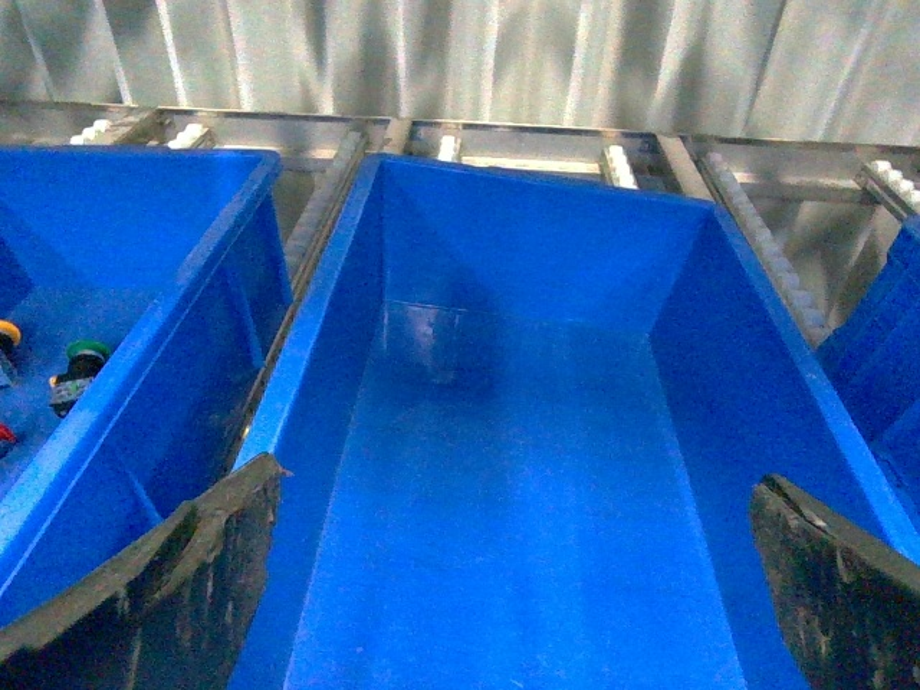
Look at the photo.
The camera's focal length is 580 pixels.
[request] Could you tell me how far to the left or right the empty blue tote seen at (518, 433) is from the fingers (m)? Tell me briefly.
[reply] 0.05 m to the right, approximately.
[request] Forward gap along the tool axis between gripper tips and the empty blue tote seen at (518, 433) (m)? Tell me briefly.
[reply] Approx. 0.35 m.
